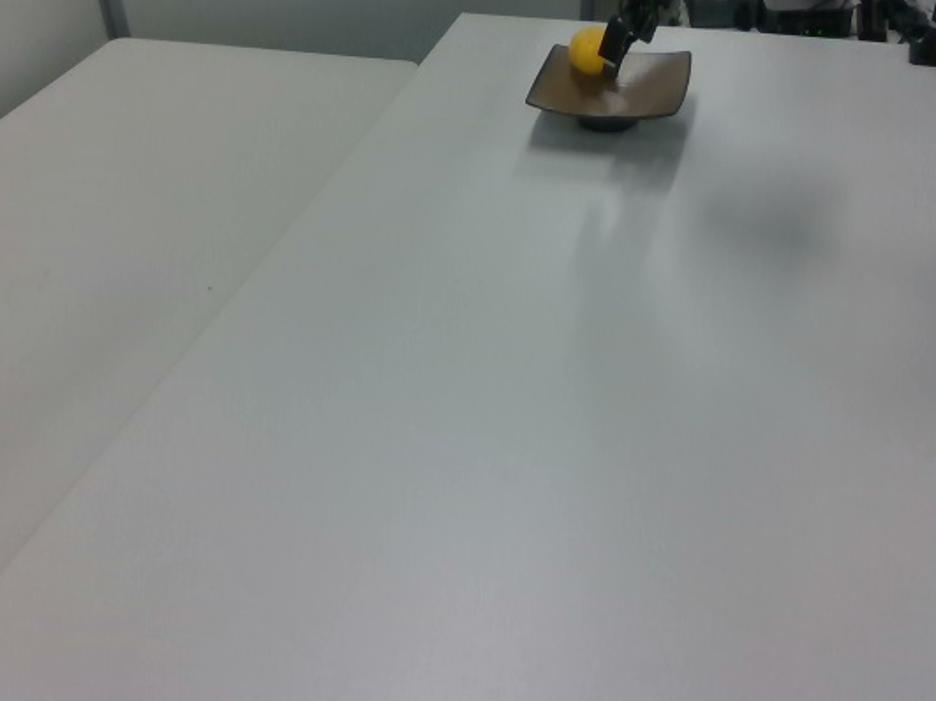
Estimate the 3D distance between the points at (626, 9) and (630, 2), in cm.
1.1
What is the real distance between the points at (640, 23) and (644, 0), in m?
0.043
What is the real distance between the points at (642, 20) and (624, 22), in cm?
4.4
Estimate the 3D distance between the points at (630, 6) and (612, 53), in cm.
6.2
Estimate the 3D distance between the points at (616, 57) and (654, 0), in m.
0.083
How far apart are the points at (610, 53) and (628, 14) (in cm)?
5.3
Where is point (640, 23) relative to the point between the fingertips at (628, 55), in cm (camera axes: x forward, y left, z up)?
-8.3, 0.2, 2.1
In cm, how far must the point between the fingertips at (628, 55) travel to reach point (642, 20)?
8.8
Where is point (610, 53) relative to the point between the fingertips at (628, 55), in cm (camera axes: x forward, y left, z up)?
-7.9, 3.9, -1.6
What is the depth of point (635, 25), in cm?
137.8
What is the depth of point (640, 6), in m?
1.350
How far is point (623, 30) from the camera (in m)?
1.350
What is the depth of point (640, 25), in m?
1.380
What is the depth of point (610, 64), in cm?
141.5
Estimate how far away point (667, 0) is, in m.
1.344
